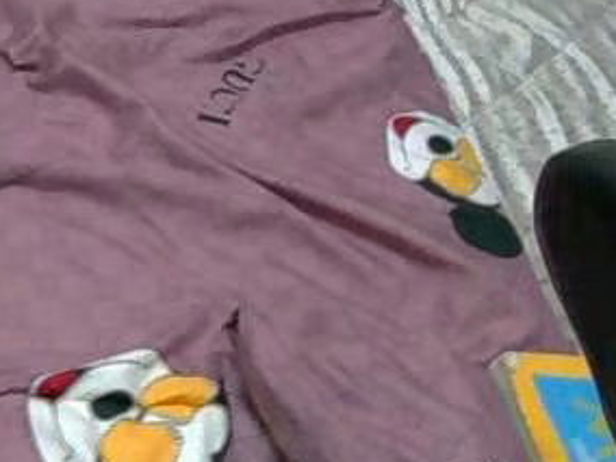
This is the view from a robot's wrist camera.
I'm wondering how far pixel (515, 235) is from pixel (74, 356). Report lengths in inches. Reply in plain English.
The 3D distance between pixel (74, 356) and pixel (515, 235) comes to 12.0in.
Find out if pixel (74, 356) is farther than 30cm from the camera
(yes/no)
Yes.
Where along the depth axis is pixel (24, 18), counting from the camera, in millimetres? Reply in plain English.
In this image, the depth of pixel (24, 18) is roughly 599mm.
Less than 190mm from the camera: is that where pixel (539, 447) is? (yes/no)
No.
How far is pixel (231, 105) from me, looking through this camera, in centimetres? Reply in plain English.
The depth of pixel (231, 105) is 59.3cm.
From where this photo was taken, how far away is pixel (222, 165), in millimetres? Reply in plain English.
Pixel (222, 165) is at a depth of 541mm.
